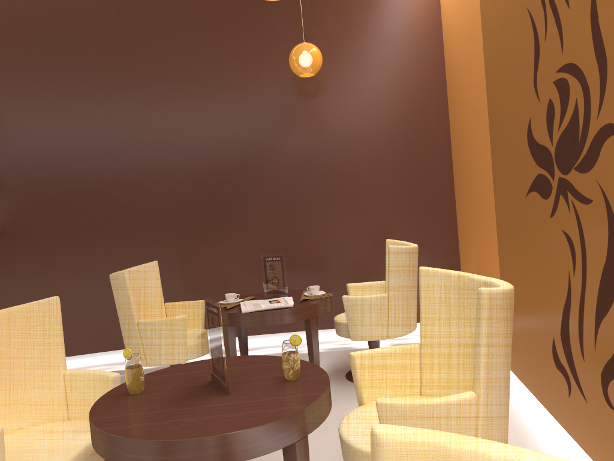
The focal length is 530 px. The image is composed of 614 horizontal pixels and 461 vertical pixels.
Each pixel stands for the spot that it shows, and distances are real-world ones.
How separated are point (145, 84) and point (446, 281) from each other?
13.2ft

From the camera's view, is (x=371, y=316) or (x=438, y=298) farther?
(x=371, y=316)

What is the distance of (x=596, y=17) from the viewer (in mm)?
1973

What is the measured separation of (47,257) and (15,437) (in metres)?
3.18

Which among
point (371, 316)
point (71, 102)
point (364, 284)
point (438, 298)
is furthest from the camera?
point (71, 102)

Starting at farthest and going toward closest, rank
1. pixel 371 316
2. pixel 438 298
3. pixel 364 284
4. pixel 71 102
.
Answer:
pixel 71 102 → pixel 364 284 → pixel 371 316 → pixel 438 298

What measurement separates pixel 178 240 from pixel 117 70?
1755mm

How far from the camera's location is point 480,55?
3743 millimetres

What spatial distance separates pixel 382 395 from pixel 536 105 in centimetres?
163

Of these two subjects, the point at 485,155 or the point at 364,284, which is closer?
the point at 485,155

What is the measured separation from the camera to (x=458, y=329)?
88.2 inches

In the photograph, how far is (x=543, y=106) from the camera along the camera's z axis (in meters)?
2.59

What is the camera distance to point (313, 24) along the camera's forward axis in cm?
523

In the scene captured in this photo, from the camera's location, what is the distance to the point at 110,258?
5219 millimetres

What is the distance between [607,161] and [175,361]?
2.82 m

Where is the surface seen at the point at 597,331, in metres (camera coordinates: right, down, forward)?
(1.20, 0.42, 2.19)

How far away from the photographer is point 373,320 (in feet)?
12.3

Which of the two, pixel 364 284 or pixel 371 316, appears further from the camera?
pixel 364 284

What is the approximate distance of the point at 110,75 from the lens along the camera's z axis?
518 cm

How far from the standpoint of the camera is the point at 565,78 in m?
2.31

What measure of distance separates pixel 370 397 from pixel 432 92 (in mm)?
3659

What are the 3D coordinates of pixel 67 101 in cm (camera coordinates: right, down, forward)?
(-230, -124, 511)

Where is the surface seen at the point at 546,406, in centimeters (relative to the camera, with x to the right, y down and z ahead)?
(132, 97, 293)
